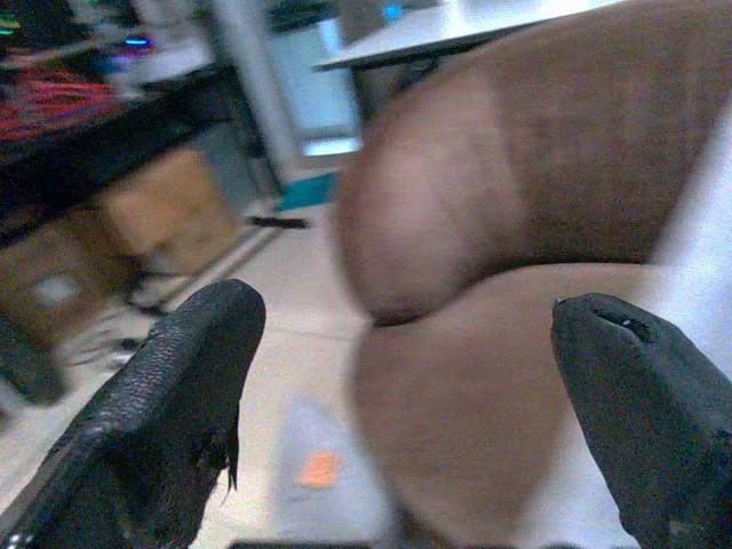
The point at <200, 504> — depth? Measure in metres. 0.074 meters
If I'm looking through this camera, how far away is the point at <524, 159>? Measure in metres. 0.736 meters
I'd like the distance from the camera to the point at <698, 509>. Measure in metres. 0.061 meters
